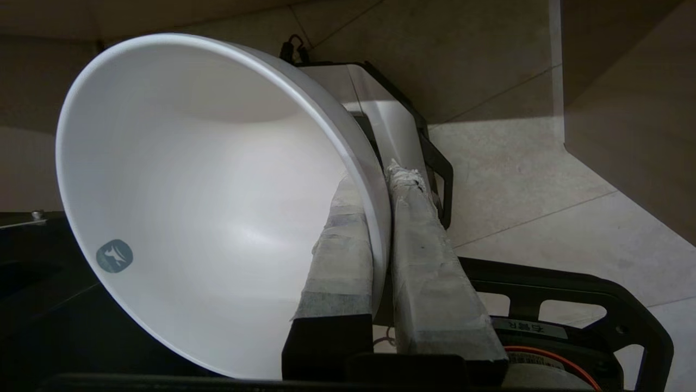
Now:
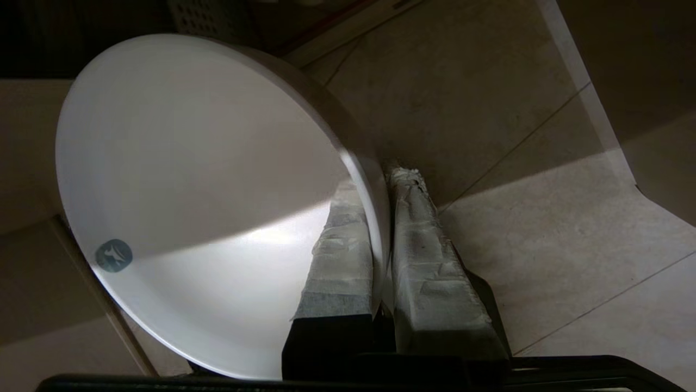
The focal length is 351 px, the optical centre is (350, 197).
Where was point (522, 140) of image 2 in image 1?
[503, 91]
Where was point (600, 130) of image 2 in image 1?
[555, 100]
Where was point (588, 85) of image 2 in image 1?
[559, 65]
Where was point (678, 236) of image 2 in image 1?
[577, 188]
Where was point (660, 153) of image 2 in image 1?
[581, 110]
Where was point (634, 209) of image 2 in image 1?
[558, 162]
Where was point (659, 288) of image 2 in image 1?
[554, 222]
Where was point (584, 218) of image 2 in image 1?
[525, 160]
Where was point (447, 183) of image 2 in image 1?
[442, 108]
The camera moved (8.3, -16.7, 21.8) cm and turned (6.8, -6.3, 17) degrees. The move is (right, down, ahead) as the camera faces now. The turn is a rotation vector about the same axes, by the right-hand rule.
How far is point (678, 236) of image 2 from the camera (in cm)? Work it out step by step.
Same point in image 1: (577, 188)
Lens distortion: small
Without the rotation = (577, 188) rotated by (-6.8, 6.3, -17) degrees = (626, 153)
Disparity in y = 153 - 236 = -83 px
Pixels from centre = 153 - 197 = -44 px
Depth = (focal length × move down - pixels from centre × move ahead) / disparity = (351 × (-16.7) - (-44) × 21.8) / (-83) = (-5861.7 - (-959.2)) / (-83) = -4902.5 / (-83) = 59.1 cm
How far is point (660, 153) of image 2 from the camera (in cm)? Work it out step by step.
Same point in image 1: (581, 110)
Lens distortion: small
Without the rotation = (581, 110) rotated by (-6.8, 6.3, -17) degrees = (599, 76)
Disparity in y = 76 - 153 = -77 px
Pixels from centre = 76 - 197 = -121 px
Depth = (focal length × move down - pixels from centre × move ahead) / disparity = (351 × (-16.7) - (-121) × 21.8) / (-77) = (-5861.7 - (-2637.8)) / (-77) = -3223.9 / (-77) = 41.9 cm
